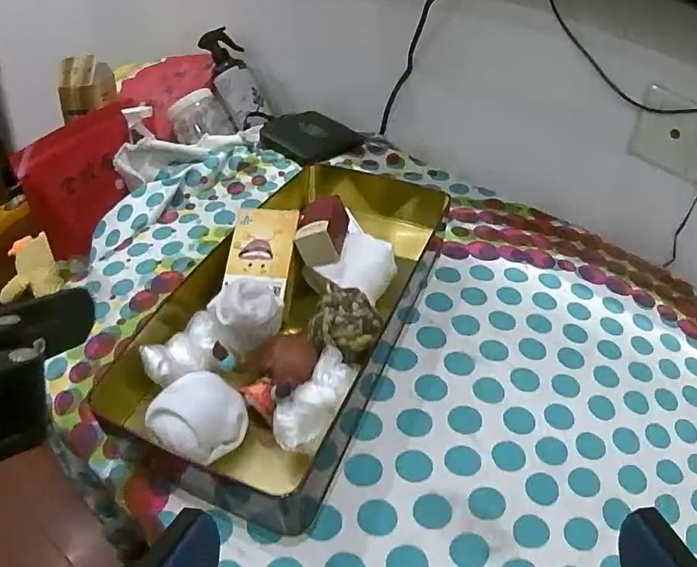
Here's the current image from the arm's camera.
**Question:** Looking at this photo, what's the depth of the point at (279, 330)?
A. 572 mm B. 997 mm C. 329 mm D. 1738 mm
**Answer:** C. 329 mm

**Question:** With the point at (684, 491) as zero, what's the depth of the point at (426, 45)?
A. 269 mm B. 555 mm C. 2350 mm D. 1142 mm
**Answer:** A. 269 mm

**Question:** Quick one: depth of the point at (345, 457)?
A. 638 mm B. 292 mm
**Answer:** B. 292 mm

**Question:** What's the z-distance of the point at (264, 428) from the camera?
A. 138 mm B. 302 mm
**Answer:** B. 302 mm

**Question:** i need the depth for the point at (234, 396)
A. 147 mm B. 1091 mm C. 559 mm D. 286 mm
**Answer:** D. 286 mm

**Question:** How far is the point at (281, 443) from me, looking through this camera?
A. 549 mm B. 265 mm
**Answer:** B. 265 mm

